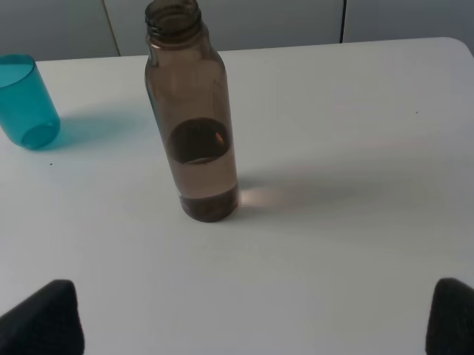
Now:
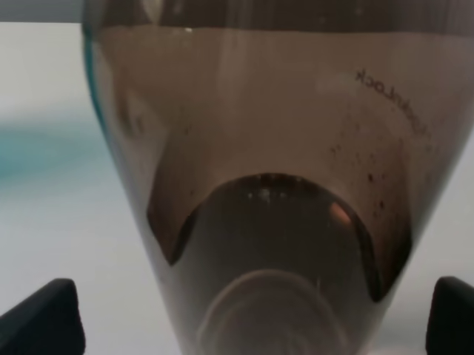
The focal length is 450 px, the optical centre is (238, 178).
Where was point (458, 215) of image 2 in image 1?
[287, 126]
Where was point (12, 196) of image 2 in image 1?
[72, 139]
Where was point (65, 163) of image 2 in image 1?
[95, 123]
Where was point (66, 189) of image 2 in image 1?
[99, 134]
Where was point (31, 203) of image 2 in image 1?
[83, 142]
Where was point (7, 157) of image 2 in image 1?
[65, 122]
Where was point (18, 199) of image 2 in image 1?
[76, 140]
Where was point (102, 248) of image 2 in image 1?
[121, 156]
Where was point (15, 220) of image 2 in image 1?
[77, 149]
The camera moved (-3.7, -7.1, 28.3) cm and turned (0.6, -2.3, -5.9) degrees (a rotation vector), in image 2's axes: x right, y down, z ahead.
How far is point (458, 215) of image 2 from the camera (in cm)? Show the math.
In image 1: (287, 126)
Lens distortion: small
With the camera's turn undone = (287, 126) rotated by (-0.6, 2.3, 5.9) degrees = (310, 137)
Shift in x = 310 − 458 = -148 px
Pixels from centre = 310 − 238 = 72 px
Depth = (focal length × move right − pixels from centre × move ahead) / shift = (450 × (-3.7) − 72 × 28.3) / (-148) = (-1665 − 2037.6) / (-148) = -3702.6 / (-148) = 25.0 cm
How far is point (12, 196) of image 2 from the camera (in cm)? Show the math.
In image 1: (72, 139)
Lens distortion: small
With the camera's turn undone = (72, 139) rotated by (-0.6, 2.3, 5.9) degrees = (97, 129)
Shift in x = 97 − 12 = 85 px
Pixels from centre = 97 − 238 = -141 px
Depth = (focal length × move right − pixels from centre × move ahead) / shift = (450 × (-3.7) − (-141) × 28.3) / 85 = (-1665 − (-3990.3)) / 85 = 2325.3 / 85 = 27.4 cm
